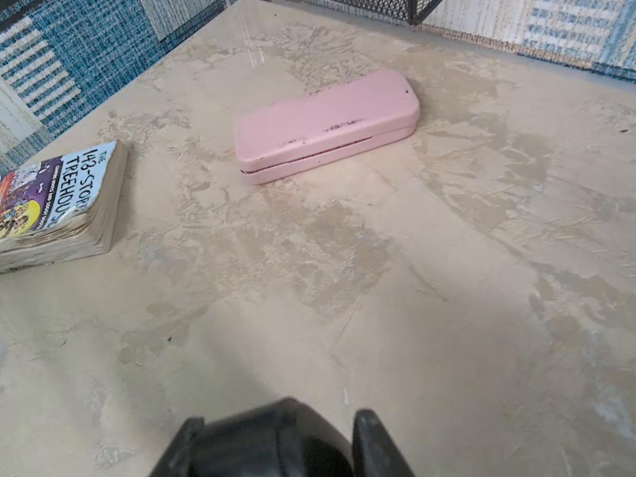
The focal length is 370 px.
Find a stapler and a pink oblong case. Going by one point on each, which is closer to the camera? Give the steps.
Stapler: at (258, 468), depth ≈ 7.4 cm
Pink oblong case: at (326, 126), depth ≈ 31.7 cm
Compare the depths: 7.4 < 31.7
Answer: stapler
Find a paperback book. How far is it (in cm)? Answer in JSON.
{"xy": [21, 213], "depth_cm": 35.6}
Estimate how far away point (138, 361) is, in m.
0.275
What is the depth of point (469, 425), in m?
0.205
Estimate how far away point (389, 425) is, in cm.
21.4
